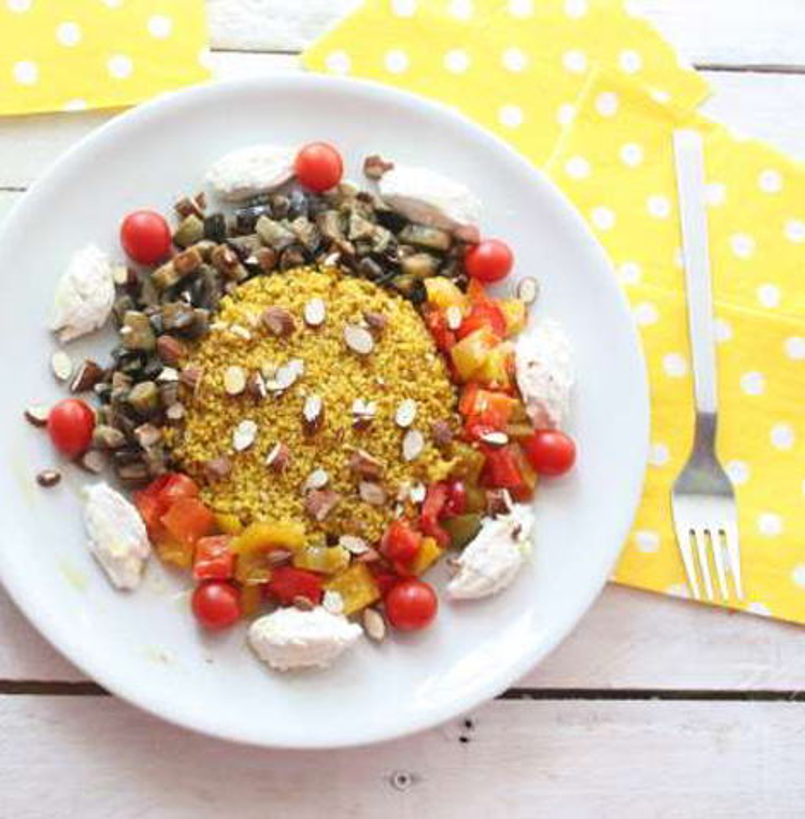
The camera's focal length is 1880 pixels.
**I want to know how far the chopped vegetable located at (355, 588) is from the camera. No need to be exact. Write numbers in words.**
Seventy-five centimetres

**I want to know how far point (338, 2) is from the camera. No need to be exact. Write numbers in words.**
Eighty-five centimetres

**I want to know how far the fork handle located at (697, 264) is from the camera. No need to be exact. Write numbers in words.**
Eighty-three centimetres

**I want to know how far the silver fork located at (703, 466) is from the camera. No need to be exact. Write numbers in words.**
Eighty-one centimetres

